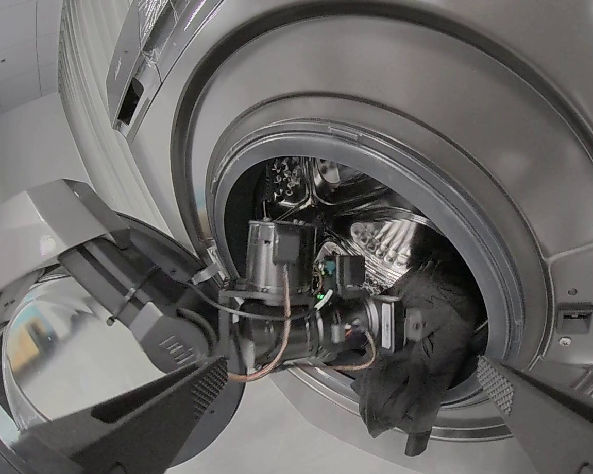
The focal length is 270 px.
What's the front-to-back distance from the surface at (407, 25) to the surface at (374, 202), relative to the camera in m?
Around 0.401 m.
nearer the camera? the surface at (485, 52) or the surface at (462, 233)
The surface at (485, 52).
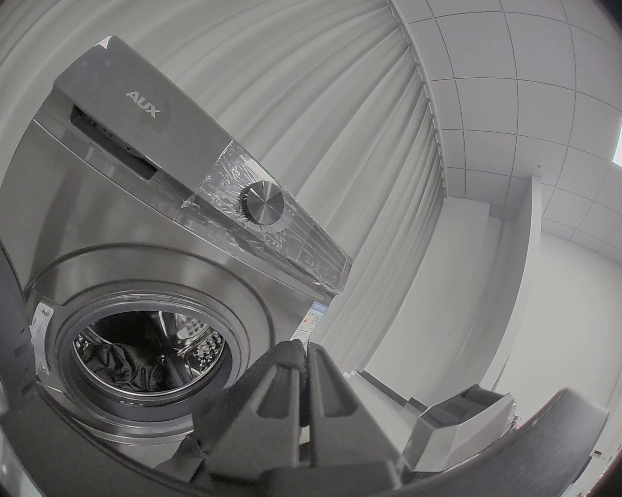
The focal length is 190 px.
What's the front-to-back distance from the surface at (146, 158) to the surface at (189, 272), relative to the camera in m?
Around 0.085 m.
nearer the camera? the surface at (403, 222) or the surface at (306, 87)
The surface at (306, 87).
